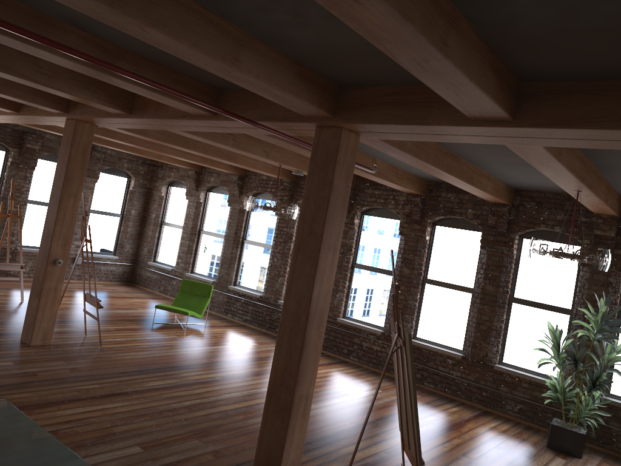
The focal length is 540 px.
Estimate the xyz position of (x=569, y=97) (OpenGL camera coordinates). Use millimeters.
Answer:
(1627, 695, -3371)

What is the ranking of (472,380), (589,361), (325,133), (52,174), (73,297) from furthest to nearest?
(52,174) → (73,297) → (472,380) → (589,361) → (325,133)

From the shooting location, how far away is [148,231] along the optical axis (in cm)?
1377

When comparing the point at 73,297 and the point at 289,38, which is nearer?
the point at 289,38

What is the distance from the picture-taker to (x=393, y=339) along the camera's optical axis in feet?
14.8

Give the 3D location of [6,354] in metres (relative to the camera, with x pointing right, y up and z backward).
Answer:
(-3.76, -1.80, -6.64)

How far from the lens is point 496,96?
326 centimetres

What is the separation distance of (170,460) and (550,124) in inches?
159

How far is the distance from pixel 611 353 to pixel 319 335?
439 centimetres

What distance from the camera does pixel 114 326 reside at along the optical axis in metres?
9.08

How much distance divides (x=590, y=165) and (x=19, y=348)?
7.17m

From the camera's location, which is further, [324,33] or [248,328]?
[248,328]

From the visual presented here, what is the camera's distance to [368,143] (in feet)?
17.4

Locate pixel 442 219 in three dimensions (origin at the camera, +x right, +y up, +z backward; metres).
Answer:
(2.25, -0.20, -9.16)

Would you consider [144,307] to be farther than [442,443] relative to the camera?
Yes

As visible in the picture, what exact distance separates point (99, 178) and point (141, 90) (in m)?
9.02

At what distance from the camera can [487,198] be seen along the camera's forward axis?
788 cm

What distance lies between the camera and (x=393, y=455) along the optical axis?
5.68 meters

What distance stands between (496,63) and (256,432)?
435 cm

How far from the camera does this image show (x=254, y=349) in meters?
9.24

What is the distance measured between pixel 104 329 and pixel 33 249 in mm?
4372

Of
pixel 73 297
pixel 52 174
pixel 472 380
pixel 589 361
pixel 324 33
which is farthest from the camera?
pixel 52 174

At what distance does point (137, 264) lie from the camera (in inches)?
544
